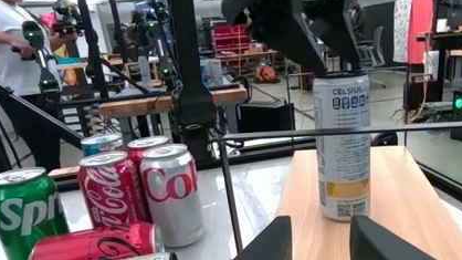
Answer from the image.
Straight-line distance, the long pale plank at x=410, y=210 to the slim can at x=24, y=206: 0.416 m.
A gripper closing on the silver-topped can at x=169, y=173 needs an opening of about 0.064 m.
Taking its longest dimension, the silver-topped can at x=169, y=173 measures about 0.129 m.
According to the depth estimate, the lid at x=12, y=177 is 0.395 m from the camera.
